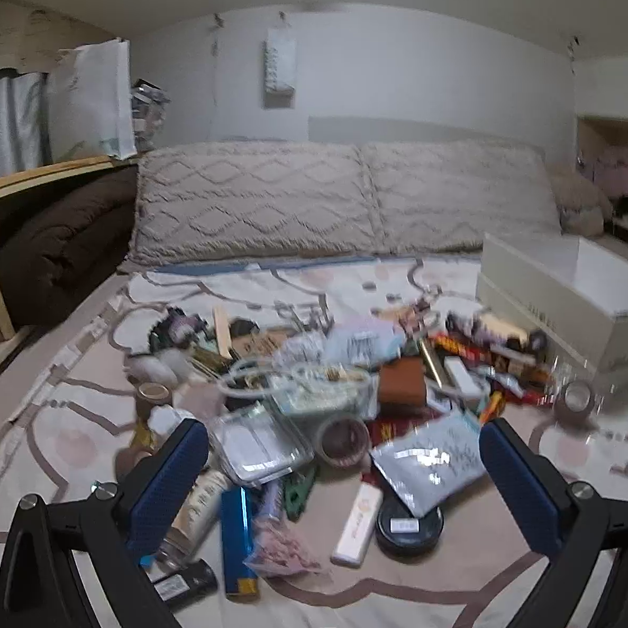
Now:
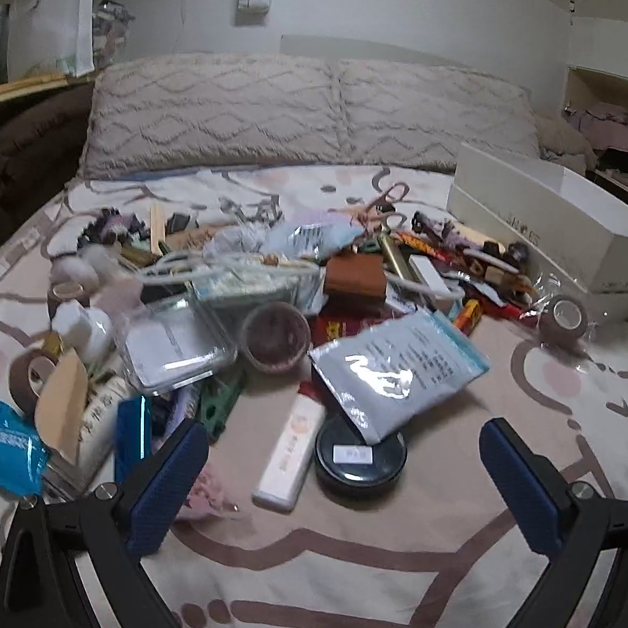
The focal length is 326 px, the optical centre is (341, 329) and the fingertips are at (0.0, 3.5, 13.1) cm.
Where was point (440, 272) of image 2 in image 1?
[470, 370]
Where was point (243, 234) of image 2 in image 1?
[305, 346]
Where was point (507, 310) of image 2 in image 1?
[526, 399]
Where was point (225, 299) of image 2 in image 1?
[304, 414]
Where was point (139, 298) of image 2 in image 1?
[224, 404]
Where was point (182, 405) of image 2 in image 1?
[272, 493]
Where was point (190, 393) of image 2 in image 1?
[277, 483]
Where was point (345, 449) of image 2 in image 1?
[398, 522]
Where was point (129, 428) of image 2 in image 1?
[232, 513]
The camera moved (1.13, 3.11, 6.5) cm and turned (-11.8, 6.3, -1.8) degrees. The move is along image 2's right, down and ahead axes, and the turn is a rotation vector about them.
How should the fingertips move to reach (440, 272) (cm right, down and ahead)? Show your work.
In image 1: (470, 370)
Lens distortion: too large to triangulate
Estimated depth: about 30.2 cm
Right of the camera: about 9.6 cm
Down from the camera: about -5.5 cm
Offset = (right, down, depth) - fingertips = (9.6, -5.5, 30.2) - (0.0, 3.5, 13.1) = (9.6, -9.0, 17.1) cm
If I closed now, would that point be between the fingertips? no
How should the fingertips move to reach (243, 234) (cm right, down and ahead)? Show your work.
In image 1: (305, 346)
Lens distortion: too large to triangulate
Estimated depth: about 27.8 cm
Right of the camera: about -8.9 cm
Down from the camera: about -8.7 cm
Offset = (right, down, depth) - fingertips = (-8.9, -8.7, 27.8) - (0.0, 3.5, 13.1) = (-8.9, -12.2, 14.7) cm
If I closed now, would that point be between the fingertips? no
